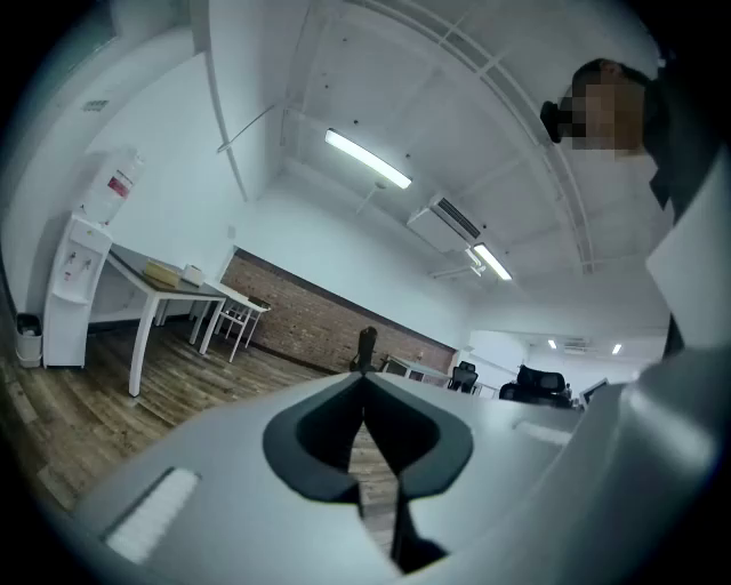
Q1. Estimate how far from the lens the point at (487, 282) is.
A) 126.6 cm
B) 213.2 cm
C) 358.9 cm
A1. C) 358.9 cm

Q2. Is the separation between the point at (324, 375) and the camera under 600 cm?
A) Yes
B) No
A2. A) Yes

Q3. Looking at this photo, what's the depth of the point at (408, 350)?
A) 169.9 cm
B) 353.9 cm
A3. B) 353.9 cm

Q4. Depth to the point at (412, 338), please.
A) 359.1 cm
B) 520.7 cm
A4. A) 359.1 cm

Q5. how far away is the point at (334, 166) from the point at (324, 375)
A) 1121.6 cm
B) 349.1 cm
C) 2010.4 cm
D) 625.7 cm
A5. B) 349.1 cm

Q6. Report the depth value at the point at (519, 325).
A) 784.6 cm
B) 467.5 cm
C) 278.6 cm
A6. C) 278.6 cm

